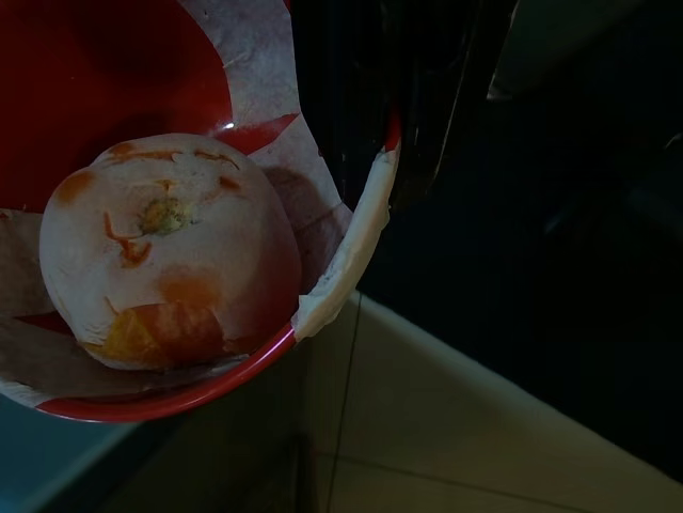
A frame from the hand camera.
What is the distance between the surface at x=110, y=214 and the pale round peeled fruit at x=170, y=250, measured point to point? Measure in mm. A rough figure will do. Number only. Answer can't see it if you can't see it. 20
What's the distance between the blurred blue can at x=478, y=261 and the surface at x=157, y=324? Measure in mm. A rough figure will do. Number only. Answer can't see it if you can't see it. can't see it
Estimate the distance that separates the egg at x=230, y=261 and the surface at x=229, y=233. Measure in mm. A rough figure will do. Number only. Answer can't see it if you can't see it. can't see it
